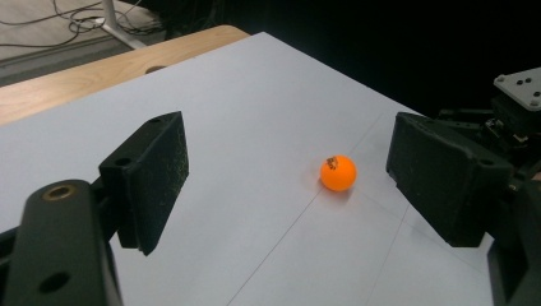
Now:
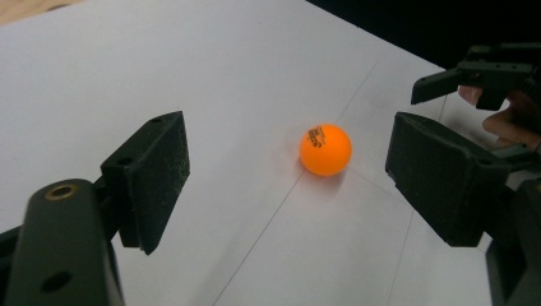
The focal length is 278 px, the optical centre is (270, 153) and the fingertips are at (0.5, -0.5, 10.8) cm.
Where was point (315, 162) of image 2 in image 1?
[331, 180]
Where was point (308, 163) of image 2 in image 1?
[325, 181]
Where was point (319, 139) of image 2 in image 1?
[334, 164]
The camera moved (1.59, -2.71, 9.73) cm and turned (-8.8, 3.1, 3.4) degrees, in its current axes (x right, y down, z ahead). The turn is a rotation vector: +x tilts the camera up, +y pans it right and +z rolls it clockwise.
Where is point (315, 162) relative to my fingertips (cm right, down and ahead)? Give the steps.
Match in image 1: (331, 180)
Lens distortion: small
Without the rotation = (331, 180) rotated by (8.8, -3.1, -3.4) degrees = (315, 134)
Shift in y = 134 − 162 = -28 px
Pixels from centre = 134 − 153 = -19 px
Depth = (focal length × move down − pixels from centre × move ahead) ÷ shift = (278 × (-2.71) − (-19) × 9.73) ÷ (-28) = (-753.38 − (-184.87)) ÷ (-28) = -568.51 ÷ (-28) = 20.3 cm
Right of the camera = (x − centre x) × depth ÷ focal length = (315 − 270) × 20.3 ÷ 278 = 3.3 cm
Down from the camera = (y − centre y) × depth ÷ focal length = (162 − 153) × 20.3 ÷ 278 = 0.7 cm
From the fingertips = (right, down, depth) − fingertips = (3.3, 0.7, 20.3) − (0.5, -0.5, 10.8) = (2.8, 1.2, 9.5) cm
Is that point where the fingertips would close? no
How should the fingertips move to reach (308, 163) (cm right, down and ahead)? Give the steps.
Match in image 1: (325, 181)
Lens distortion: small
Without the rotation = (325, 181) rotated by (8.8, -3.1, -3.4) degrees = (310, 135)
Shift in y = 135 − 163 = -28 px
Pixels from centre = 135 − 153 = -18 px
Depth = (focal length × move down − pixels from centre × move ahead) ÷ shift = (278 × (-2.71) − (-18) × 9.73) ÷ (-28) = (-753.38 − (-175.14)) ÷ (-28) = -578.24 ÷ (-28) = 20.7 cm
Right of the camera = (x − centre x) × depth ÷ focal length = (308 − 270) × 20.7 ÷ 278 = 2.8 cm
Down from the camera = (y − centre y) × depth ÷ focal length = (163 − 153) × 20.7 ÷ 278 = 0.7 cm
From the fingertips = (right, down, depth) − fingertips = (2.8, 0.7, 20.7) − (0.5, -0.5, 10.8) = (2.3, 1.2, 9.9) cm
Is that point where the fingertips would close? no
